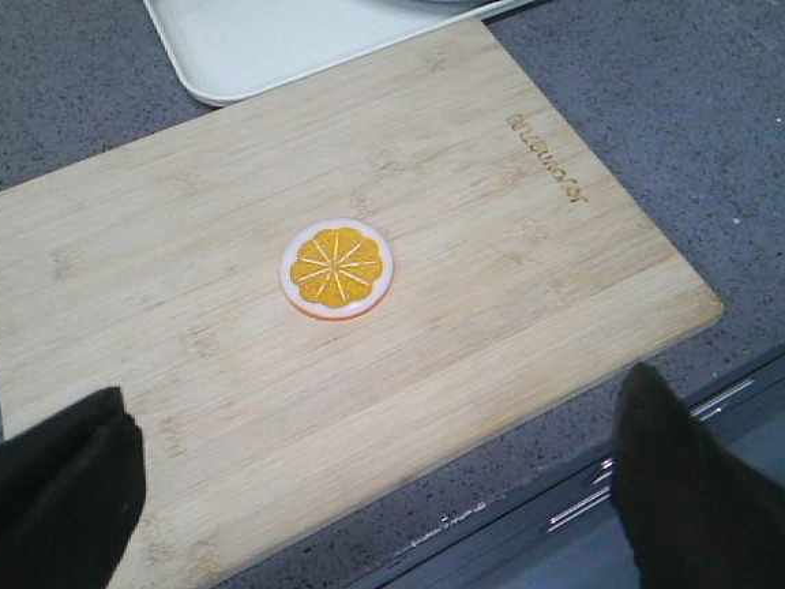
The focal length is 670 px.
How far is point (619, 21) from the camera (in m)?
0.438
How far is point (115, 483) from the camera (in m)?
0.091
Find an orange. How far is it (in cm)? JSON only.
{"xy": [337, 266], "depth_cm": 33.4}
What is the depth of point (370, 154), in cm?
37.3
